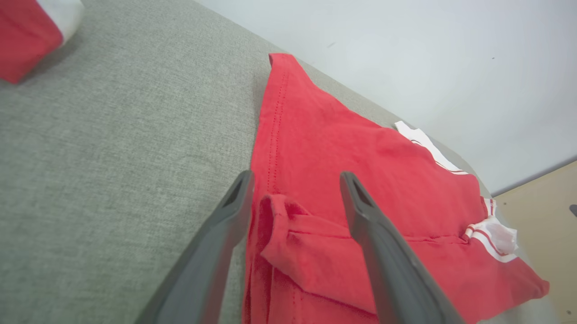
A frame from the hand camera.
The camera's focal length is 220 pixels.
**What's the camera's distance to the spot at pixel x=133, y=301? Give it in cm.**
8.8 centimetres

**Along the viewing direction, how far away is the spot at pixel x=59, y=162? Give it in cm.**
9.5 centimetres

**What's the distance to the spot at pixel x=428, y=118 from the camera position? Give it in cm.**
66.3 centimetres

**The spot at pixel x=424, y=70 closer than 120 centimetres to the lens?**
yes

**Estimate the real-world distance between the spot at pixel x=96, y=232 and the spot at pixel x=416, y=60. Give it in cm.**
65.0 centimetres

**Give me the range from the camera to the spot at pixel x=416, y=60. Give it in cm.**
51.7 centimetres

